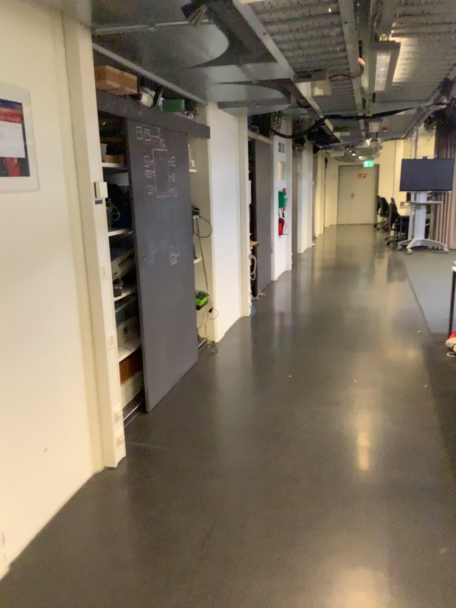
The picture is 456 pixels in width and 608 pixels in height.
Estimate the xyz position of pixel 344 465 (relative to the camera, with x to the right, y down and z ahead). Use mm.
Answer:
(620, 877, 2707)

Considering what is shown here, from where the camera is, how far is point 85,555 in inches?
82.7

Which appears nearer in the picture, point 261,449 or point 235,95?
point 261,449

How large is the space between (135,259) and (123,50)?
1213 millimetres

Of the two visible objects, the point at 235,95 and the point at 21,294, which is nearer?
the point at 21,294

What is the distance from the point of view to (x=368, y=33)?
2266mm

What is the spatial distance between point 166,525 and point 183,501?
7.3 inches

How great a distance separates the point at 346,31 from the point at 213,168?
2.48 metres

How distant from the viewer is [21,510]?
213 cm

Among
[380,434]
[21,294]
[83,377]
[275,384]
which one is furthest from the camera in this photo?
[275,384]

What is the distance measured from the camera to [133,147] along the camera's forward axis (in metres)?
3.02

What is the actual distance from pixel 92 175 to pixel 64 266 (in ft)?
1.53

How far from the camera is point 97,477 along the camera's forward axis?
267cm

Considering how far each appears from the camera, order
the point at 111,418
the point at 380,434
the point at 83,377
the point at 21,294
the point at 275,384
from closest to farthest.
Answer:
the point at 21,294 < the point at 83,377 < the point at 111,418 < the point at 380,434 < the point at 275,384

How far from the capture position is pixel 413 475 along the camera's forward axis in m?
2.60

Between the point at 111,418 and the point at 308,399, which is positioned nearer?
the point at 111,418

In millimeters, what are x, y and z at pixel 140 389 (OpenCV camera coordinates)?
(-626, 616, 3553)

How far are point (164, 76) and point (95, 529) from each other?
8.50 feet

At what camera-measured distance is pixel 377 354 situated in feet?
14.5

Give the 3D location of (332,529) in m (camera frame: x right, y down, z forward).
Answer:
(0.45, 1.00, 2.21)

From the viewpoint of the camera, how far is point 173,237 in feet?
12.4

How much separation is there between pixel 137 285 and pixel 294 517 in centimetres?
169

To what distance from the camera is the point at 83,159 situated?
243 centimetres
